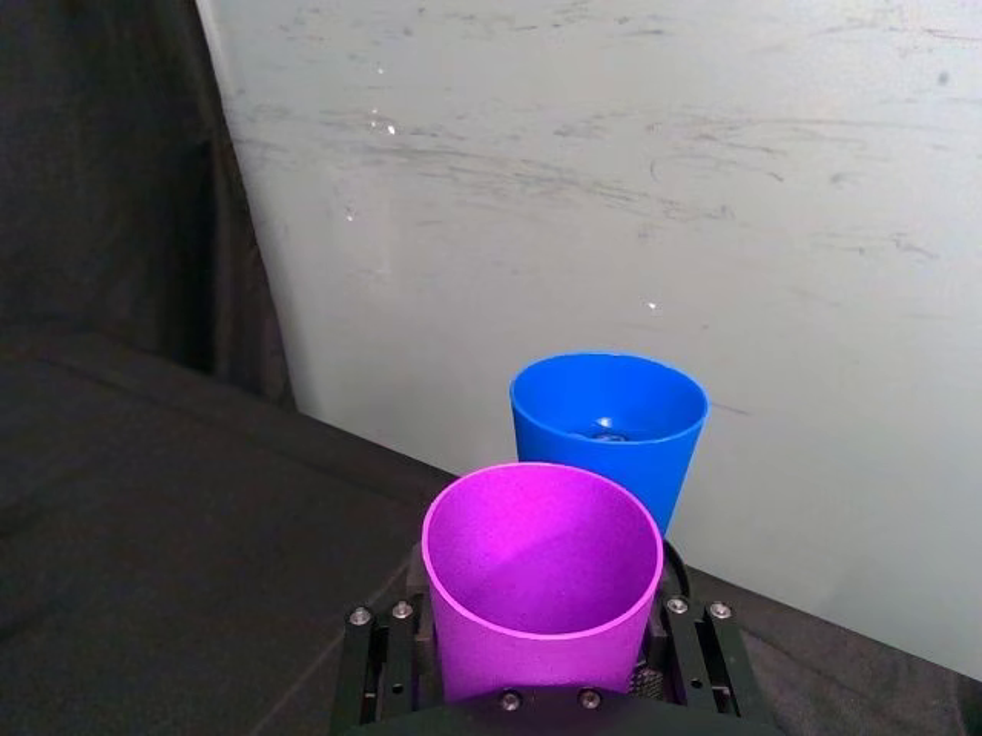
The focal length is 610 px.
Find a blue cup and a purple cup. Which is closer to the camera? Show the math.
Blue cup: pixel (622, 417), depth ≈ 22.4 cm
Purple cup: pixel (543, 552), depth ≈ 14.3 cm
Comparison: 14.3 < 22.4
Closer: purple cup
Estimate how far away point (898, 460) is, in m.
0.519
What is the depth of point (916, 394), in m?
0.487
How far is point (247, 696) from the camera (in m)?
0.290
